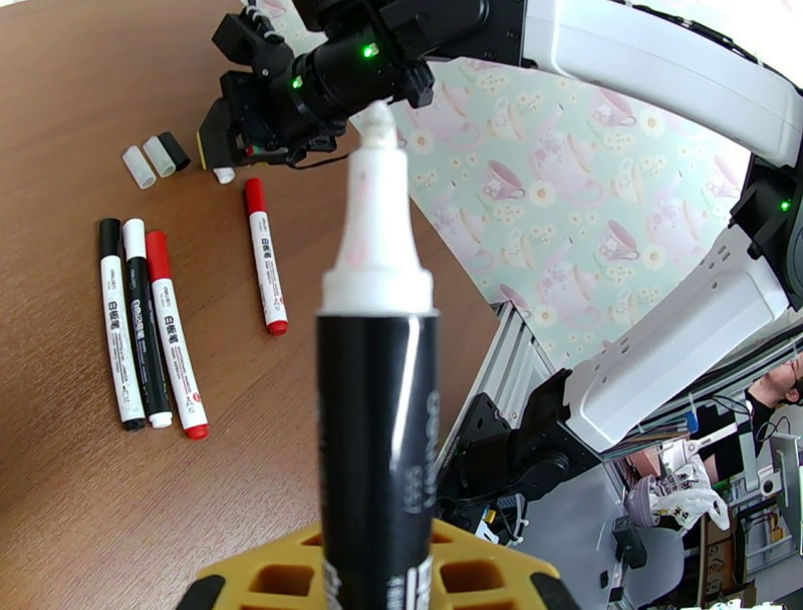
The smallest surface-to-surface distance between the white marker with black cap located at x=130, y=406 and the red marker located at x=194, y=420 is 0.022 m.
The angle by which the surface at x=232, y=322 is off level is 0 degrees.
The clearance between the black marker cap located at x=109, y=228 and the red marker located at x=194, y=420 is 0.022 m.
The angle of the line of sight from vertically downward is 54 degrees.
